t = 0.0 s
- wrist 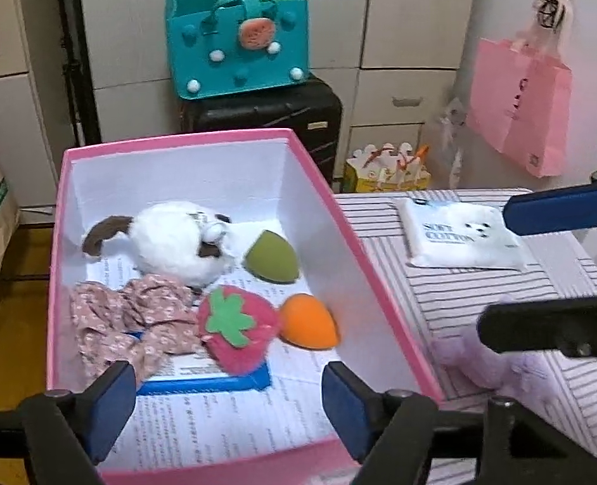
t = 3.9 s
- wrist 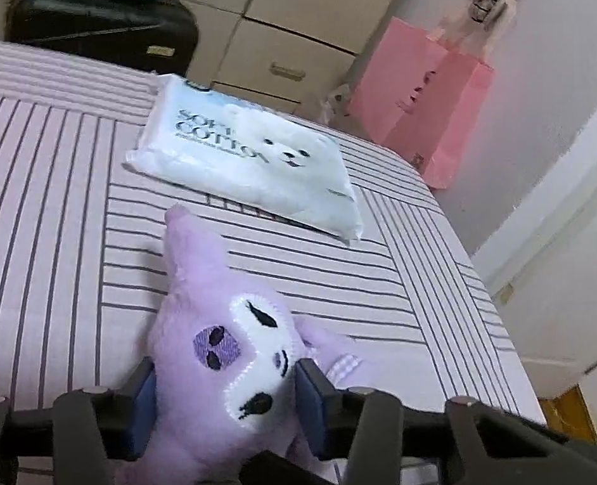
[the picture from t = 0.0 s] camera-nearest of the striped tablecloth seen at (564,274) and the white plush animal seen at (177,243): white plush animal
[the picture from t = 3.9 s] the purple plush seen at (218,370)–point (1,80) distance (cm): 23.2
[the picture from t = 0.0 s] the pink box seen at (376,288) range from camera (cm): 30.4
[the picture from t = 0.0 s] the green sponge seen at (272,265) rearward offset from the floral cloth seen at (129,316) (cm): 8.8
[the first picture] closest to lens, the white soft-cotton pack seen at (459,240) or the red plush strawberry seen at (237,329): red plush strawberry
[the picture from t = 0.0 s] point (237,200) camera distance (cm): 46.4
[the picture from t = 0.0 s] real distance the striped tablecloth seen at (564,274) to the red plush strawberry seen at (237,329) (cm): 40.5
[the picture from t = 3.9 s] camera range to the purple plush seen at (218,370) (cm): 13.9
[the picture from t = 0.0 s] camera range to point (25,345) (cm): 105.9
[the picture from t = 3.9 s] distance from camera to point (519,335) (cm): 104.4
